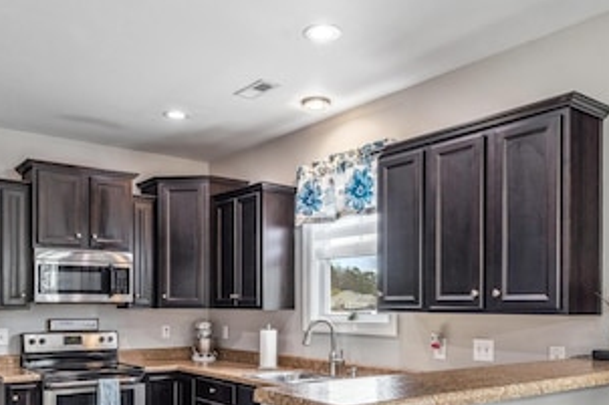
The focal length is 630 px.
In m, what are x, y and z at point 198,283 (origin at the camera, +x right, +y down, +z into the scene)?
(-0.87, 0.67, 5.09)

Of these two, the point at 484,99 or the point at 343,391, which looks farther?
the point at 484,99

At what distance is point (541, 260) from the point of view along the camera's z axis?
2.66 m

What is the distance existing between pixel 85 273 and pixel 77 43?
2.01 metres

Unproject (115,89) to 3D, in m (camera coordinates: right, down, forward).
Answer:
(-1.17, -0.68, 4.00)

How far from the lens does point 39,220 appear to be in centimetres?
454

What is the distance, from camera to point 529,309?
2.68 m

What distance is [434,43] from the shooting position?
132 inches

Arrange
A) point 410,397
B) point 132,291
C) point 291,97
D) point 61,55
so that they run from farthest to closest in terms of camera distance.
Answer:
point 132,291 > point 291,97 > point 61,55 > point 410,397

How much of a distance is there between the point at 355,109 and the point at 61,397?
112 inches

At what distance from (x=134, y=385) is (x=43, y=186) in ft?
5.27

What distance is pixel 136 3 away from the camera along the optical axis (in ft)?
9.58

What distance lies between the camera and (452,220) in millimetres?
3048

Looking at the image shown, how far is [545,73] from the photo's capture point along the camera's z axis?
325 centimetres

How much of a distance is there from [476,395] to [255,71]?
8.27ft

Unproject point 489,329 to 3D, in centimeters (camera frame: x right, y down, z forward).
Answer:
(98, 68, 330)

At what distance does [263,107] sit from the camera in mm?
4356

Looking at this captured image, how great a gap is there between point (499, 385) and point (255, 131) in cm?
347

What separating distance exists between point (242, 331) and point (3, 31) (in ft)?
9.66

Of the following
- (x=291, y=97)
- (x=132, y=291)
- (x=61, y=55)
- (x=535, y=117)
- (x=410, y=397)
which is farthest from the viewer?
(x=132, y=291)

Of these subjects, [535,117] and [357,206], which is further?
[357,206]

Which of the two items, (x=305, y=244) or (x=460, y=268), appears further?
(x=305, y=244)

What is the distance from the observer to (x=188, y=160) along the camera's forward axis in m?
5.81
